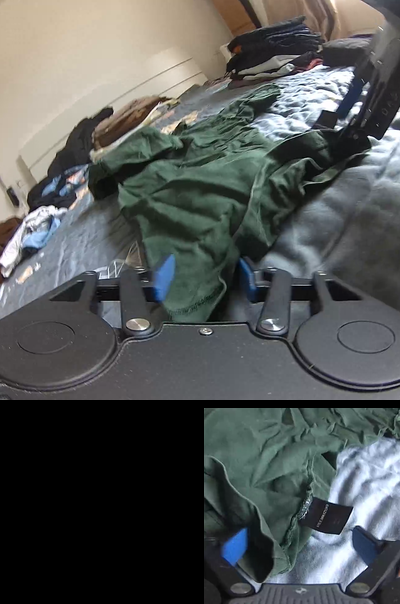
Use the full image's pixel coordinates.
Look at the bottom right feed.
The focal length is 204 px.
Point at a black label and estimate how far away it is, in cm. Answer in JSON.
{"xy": [325, 517], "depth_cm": 15.7}
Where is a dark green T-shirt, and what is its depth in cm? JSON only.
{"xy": [259, 439], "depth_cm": 21.9}
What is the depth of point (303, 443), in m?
0.232
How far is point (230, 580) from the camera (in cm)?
6.0
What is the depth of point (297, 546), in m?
0.162
